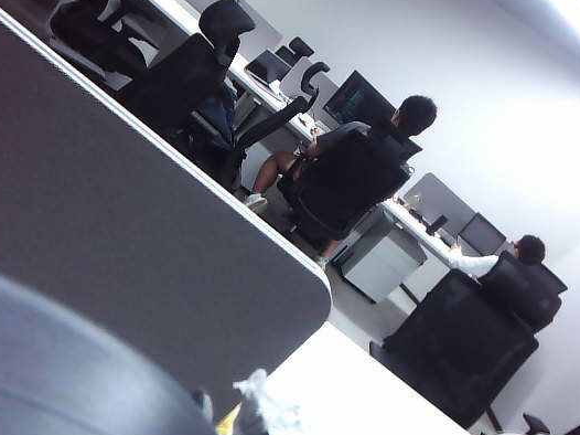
Work out how much farther the point at (137, 46) lies from the camera than the point at (188, 373) does.
Answer: ~8.2 ft
What is the distance between the camera and the point at (281, 207)?
Answer: ~11.4 ft
I need to know which of the point at (343, 296) and the point at (369, 382) is farther from the camera.
Answer: the point at (343, 296)
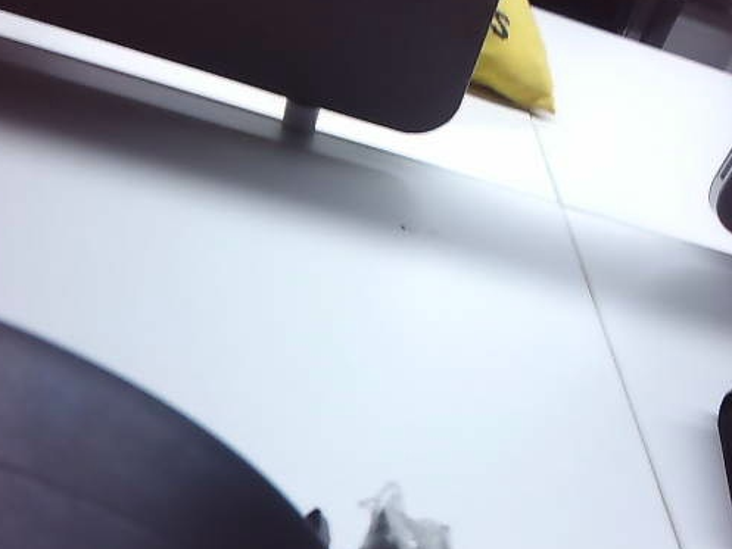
Work out how much farther the point at (670, 6) lies from the camera than the point at (579, 356) does.
Answer: ~10.0 ft
What is the distance between the camera and the point at (121, 290)?
Answer: ~1.0 ft
I need to know which of the point at (355, 75) and the point at (117, 211) is farther from the camera.
Answer: the point at (355, 75)
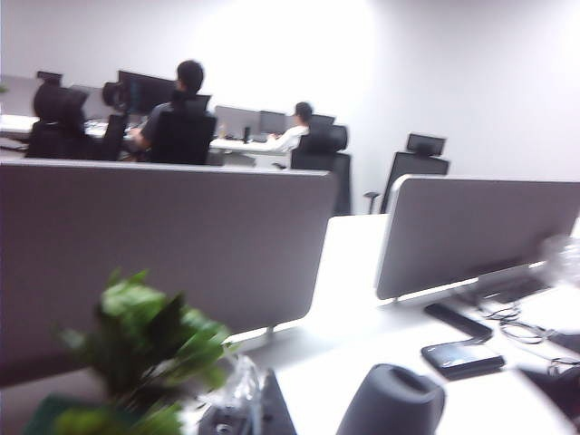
Work out how much farther the point at (390, 114) lies from the camera than the point at (302, 259) does.
Answer: ~11.9 ft
What is the distance between the camera and the point at (33, 29)?
Answer: ~13.5 ft
I need to know which of the point at (211, 181) and the point at (380, 98) is farther from the camera.
Answer: the point at (380, 98)
